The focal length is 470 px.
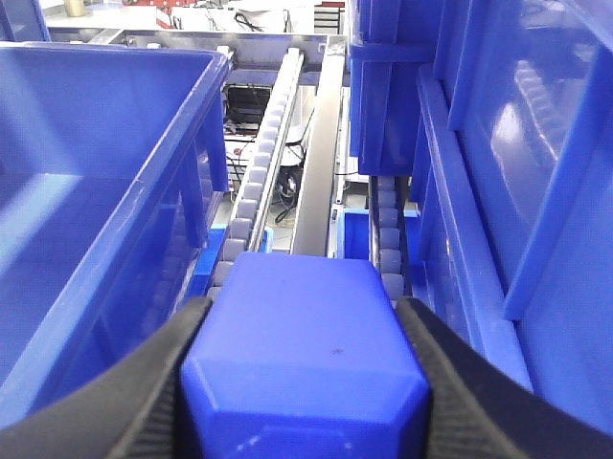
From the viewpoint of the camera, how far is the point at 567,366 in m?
0.191

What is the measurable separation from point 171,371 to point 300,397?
0.022 meters

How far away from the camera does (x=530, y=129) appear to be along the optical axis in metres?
0.249

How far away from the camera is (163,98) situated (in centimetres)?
54.1

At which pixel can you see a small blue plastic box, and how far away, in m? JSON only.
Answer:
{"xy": [301, 363], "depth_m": 0.081}

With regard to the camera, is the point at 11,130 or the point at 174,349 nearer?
the point at 174,349

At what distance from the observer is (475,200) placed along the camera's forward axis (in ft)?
1.085

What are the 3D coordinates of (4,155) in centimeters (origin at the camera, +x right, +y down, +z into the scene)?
(-38.6, -7.6, 61.0)

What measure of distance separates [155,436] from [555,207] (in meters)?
0.180

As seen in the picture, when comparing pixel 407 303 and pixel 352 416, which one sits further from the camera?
pixel 407 303

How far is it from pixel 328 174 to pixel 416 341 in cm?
50.2

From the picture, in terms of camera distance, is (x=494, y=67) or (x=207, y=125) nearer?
(x=494, y=67)

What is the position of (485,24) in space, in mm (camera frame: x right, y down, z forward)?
(126, -135, 338)

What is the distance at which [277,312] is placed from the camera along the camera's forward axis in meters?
0.098

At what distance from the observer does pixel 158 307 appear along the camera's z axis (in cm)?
40.3

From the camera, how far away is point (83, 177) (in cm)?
61.6

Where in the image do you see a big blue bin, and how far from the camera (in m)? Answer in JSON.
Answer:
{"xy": [96, 172], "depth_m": 0.613}

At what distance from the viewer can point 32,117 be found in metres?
0.571

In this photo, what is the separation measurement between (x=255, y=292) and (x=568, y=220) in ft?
0.485
